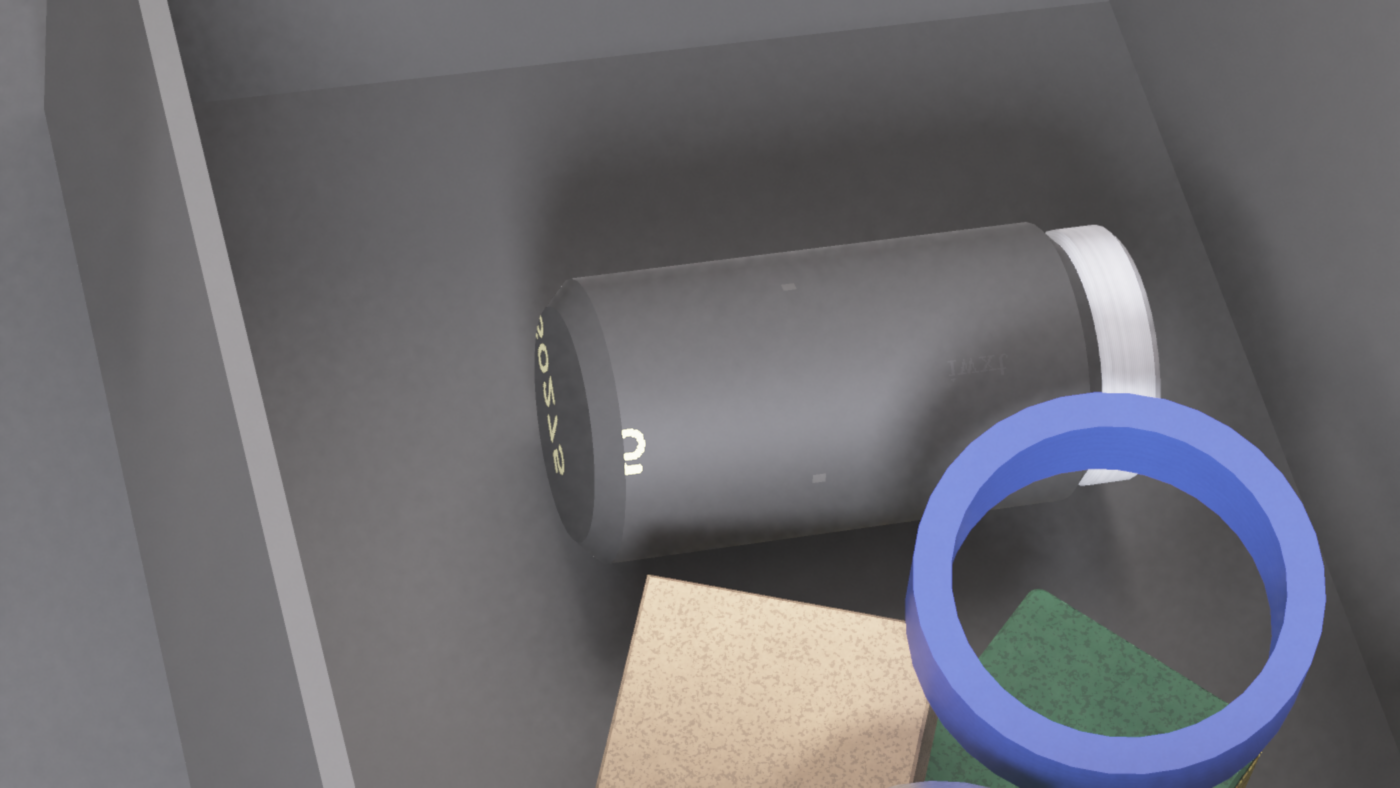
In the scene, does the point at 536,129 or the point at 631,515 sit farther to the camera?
the point at 536,129

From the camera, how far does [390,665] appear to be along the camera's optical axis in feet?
3.589

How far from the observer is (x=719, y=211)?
46.79 inches

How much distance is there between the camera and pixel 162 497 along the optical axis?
41.47 inches

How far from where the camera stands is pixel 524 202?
1.181 m

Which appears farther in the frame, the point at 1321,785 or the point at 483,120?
the point at 483,120

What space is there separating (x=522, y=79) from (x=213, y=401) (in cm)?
27.0

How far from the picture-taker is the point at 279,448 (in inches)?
44.34

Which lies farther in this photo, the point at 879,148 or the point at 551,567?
the point at 879,148

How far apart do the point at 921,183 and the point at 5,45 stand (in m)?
0.245

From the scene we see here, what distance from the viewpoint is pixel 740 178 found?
1196 mm

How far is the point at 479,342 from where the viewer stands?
3.784 ft

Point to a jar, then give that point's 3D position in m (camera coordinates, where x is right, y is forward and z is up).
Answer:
(821, 381), at (0.029, 1.079, 0.003)

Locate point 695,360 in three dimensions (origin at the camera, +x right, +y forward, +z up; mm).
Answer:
(-1, 1074, 8)

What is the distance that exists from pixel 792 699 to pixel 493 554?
0.114 m

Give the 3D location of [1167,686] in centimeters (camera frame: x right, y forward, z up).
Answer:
(11.2, 108.9, -7.0)

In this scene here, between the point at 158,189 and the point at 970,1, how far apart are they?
313 millimetres

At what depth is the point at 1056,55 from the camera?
123.5 cm
